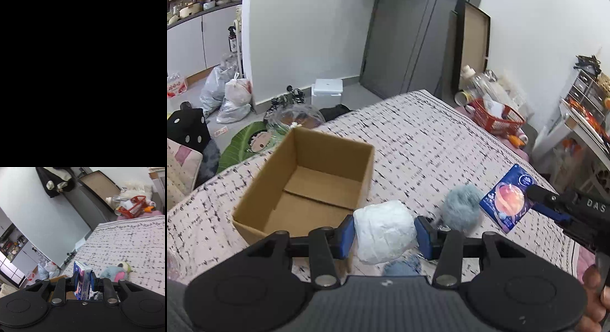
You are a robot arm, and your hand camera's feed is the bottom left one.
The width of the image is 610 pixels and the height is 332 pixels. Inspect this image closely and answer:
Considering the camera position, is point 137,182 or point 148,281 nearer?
point 148,281

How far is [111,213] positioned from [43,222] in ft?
3.290

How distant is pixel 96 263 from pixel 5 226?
8.746 ft

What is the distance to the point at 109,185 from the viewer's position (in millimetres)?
757

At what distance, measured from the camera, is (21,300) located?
48mm

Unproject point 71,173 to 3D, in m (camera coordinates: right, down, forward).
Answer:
(-0.149, -0.976, 0.931)

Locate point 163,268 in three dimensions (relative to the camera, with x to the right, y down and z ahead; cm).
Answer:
(23.7, 5.5, 19.9)

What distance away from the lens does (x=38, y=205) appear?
1.205 metres

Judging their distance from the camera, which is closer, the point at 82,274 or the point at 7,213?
the point at 82,274

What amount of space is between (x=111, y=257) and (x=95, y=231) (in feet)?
0.994

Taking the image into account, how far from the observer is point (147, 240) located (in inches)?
12.37

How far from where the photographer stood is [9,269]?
7.470 feet

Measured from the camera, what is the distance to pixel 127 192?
0.628 metres

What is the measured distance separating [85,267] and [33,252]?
2516mm

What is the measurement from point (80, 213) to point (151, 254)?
148.8 centimetres

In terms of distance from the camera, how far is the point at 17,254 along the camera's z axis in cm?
205.5

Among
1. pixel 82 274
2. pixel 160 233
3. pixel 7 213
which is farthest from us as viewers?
pixel 7 213

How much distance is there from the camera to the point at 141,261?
0.925ft

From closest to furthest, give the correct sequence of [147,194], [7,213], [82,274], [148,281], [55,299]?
[55,299] < [82,274] < [148,281] < [147,194] < [7,213]

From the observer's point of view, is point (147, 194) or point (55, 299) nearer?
point (55, 299)

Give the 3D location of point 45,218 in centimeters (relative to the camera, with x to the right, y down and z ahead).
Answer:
(-55.7, -47.2, 130.1)

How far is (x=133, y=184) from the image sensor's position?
0.628 m

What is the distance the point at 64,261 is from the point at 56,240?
359mm
